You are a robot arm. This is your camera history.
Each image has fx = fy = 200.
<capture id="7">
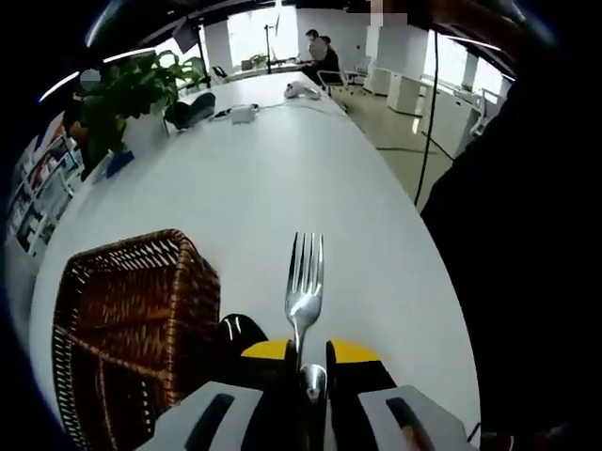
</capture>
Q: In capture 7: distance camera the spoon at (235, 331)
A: about 11.9 centimeters
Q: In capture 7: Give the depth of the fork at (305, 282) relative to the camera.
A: about 14.8 centimeters
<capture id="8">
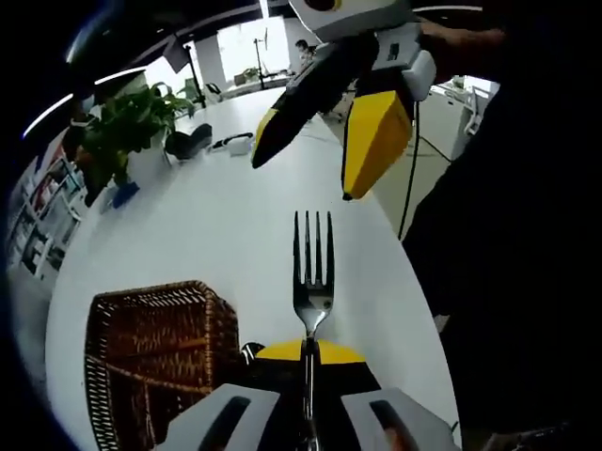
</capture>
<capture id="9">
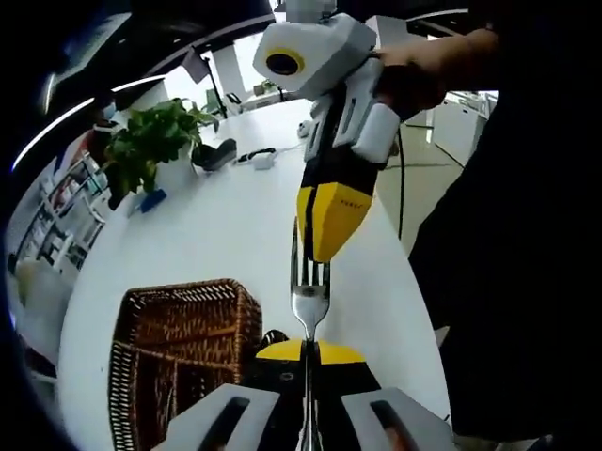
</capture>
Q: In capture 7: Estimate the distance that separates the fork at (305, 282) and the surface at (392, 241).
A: about 8.7 centimeters
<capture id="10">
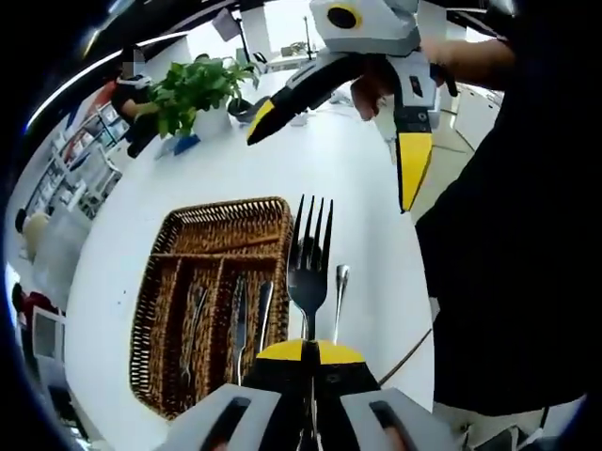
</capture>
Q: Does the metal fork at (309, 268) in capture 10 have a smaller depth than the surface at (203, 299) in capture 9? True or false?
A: true
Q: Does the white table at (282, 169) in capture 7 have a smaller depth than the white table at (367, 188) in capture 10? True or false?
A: true
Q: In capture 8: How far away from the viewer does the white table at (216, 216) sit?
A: about 28.6 centimeters
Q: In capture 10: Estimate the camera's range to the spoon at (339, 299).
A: about 25.5 centimeters
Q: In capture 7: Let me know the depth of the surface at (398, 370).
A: about 10.8 centimeters
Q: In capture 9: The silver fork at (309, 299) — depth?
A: about 12.5 centimeters
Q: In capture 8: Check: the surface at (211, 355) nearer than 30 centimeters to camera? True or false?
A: true
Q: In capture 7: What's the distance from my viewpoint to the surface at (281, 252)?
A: about 16.7 centimeters
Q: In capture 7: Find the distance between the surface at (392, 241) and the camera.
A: about 17.1 centimeters
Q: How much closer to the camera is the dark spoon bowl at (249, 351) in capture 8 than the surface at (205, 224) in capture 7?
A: 4.6 centimeters
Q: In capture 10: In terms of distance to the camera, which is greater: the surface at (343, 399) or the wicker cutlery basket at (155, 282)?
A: the wicker cutlery basket at (155, 282)
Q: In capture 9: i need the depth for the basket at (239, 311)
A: about 17.8 centimeters
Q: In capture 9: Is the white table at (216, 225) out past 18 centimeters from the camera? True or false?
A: true
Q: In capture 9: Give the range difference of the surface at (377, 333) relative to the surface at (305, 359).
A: about 11.2 centimeters
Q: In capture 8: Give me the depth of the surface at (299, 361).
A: about 8.1 centimeters
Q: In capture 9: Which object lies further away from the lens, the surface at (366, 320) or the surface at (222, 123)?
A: the surface at (222, 123)
